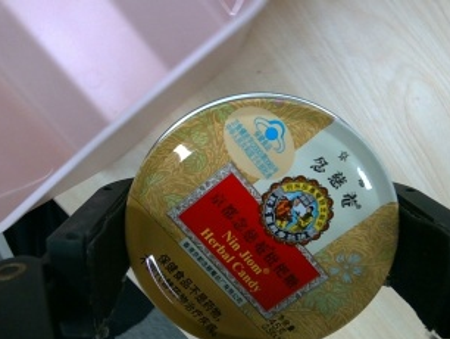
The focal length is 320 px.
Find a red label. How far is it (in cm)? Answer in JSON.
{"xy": [271, 268], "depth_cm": 7.0}
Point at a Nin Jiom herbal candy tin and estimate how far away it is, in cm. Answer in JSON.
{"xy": [262, 215], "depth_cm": 6.8}
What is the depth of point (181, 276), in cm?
7.2
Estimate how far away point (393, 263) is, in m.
0.077
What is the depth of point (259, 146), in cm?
6.5
